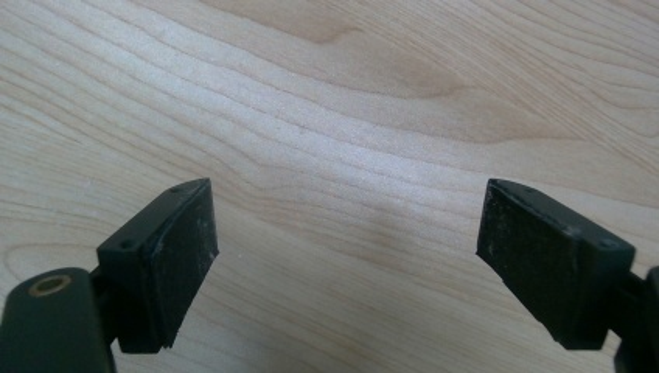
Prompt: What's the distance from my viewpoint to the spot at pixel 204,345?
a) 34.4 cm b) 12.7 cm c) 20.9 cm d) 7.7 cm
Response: b) 12.7 cm

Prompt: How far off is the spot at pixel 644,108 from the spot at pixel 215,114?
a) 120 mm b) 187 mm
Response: b) 187 mm

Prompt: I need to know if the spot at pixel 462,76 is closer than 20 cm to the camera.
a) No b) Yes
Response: b) Yes

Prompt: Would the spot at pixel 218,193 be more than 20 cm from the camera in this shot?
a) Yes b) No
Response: b) No

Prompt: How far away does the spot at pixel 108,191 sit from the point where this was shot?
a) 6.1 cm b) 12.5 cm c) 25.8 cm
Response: b) 12.5 cm

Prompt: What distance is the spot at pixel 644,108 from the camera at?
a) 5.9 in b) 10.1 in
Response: a) 5.9 in

